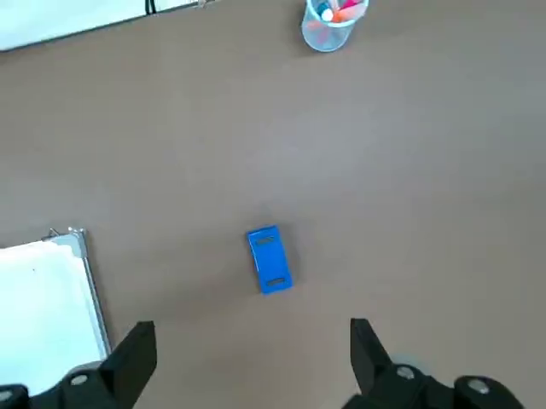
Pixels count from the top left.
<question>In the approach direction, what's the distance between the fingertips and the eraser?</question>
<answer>39.4 cm</answer>
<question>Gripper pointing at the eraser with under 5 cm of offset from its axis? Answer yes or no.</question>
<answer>no</answer>
